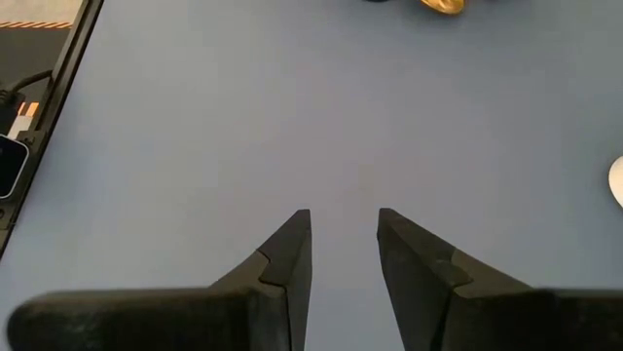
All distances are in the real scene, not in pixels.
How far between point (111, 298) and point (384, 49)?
0.865 feet

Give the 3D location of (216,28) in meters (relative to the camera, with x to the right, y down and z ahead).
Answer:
(-0.085, -0.133, 0.284)

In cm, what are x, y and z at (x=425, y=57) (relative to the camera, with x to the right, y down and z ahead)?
(9.2, -9.5, 24.9)

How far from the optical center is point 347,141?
229 mm

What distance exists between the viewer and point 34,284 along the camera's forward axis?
0.214m

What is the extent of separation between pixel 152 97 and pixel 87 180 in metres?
0.083

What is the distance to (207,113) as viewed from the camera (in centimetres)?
25.1

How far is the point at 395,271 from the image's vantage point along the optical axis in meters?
0.086

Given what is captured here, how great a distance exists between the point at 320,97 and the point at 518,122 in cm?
14.4

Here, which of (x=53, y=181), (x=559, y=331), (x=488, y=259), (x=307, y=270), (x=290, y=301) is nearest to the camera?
(x=559, y=331)

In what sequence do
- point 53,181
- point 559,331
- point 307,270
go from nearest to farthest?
point 559,331 < point 307,270 < point 53,181

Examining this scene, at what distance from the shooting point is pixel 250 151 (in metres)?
0.234

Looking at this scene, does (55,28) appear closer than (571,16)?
No

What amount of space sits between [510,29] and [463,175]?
0.137 metres

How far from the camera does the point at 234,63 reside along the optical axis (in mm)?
266

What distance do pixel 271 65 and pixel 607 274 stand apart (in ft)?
0.876

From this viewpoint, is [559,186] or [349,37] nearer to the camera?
[559,186]

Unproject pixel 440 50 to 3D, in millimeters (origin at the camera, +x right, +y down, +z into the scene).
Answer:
(104, -101, 251)

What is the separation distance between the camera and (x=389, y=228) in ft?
0.289

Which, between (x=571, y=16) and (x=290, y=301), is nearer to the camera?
(x=290, y=301)

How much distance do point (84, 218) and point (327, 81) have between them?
0.210m

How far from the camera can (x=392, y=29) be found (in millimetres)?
263

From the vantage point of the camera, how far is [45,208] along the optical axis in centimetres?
23.4
